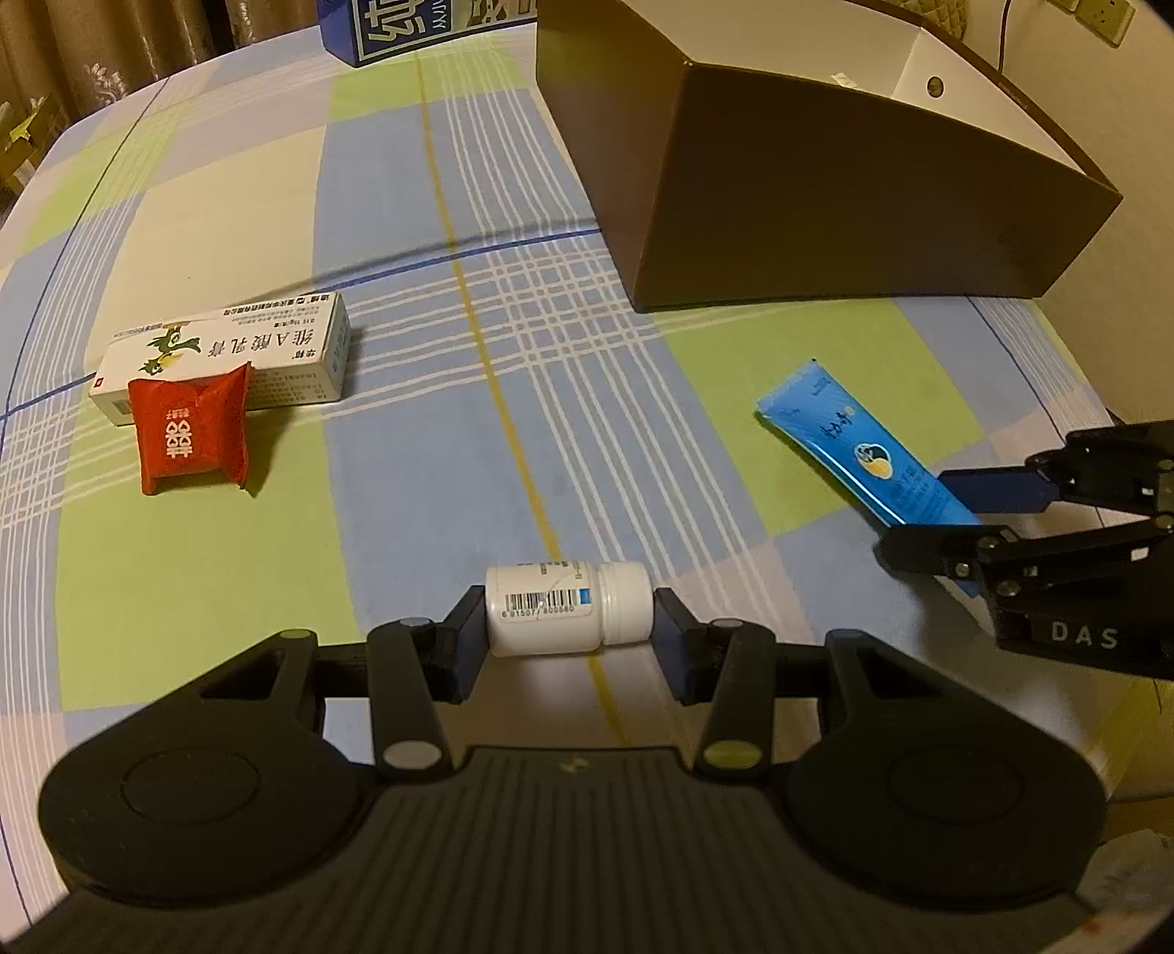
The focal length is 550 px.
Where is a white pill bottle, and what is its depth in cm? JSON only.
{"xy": [567, 607], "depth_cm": 14.5}
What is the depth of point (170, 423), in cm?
16.8
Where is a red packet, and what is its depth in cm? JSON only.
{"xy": [191, 434], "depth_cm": 16.7}
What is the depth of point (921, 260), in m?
0.231
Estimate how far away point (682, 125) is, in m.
0.149
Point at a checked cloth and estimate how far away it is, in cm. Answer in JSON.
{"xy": [441, 456], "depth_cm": 19.7}
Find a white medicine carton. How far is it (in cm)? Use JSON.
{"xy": [228, 353], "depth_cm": 18.3}
